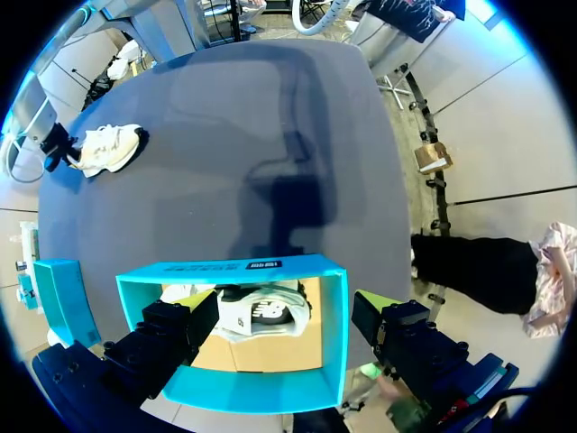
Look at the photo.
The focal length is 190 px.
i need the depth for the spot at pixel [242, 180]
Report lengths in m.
~0.375m
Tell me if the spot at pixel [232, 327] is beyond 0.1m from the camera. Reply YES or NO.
YES
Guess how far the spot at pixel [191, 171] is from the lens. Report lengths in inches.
~14.5in
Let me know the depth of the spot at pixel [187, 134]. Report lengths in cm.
~37.0cm
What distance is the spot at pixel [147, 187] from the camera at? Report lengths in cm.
~36.0cm
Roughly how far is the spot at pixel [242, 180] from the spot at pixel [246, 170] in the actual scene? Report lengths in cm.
~2.4cm
